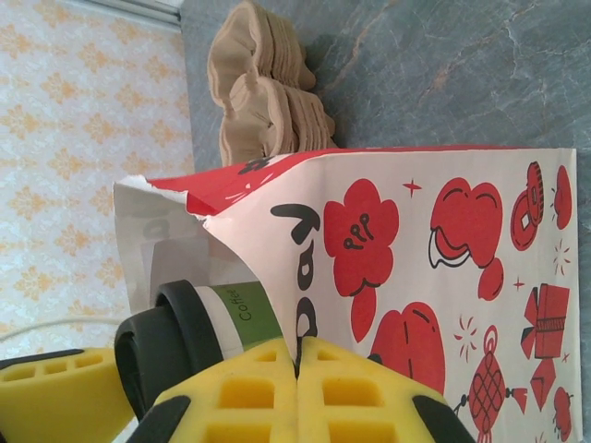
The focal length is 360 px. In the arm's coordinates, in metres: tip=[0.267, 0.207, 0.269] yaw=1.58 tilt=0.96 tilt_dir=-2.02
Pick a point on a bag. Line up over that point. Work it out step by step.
Bag: pixel (426, 258)
Spot straight below the gripper: (583, 250)
Gap right in the image ≈ -0.010 m
Gap up in the image ≈ 0.015 m (measured in the arm's xy plane; from this camera angle, the point appears below the landing spot)
Image right, in the arm's axes = (cos(yaw), sin(yaw)) = (cos(1.58), sin(1.58)) = (-0.009, 1.000)
Image up, in the arm's axes = (-sin(yaw), cos(yaw)) = (-1.000, -0.009)
Move = gap right * image right + gap up * image up = -0.010 * (-0.009, 1.000) + 0.015 * (-1.000, -0.009) = (-0.015, -0.010) m
New position = tip + move = (0.267, 0.207) + (-0.015, -0.010) = (0.252, 0.197) m
Distance to move = sqrt((-0.015)^2 + (-0.010)^2) = 0.018 m
Lined up before the move (within 0.02 m)? 0.018 < 0.02, so yes
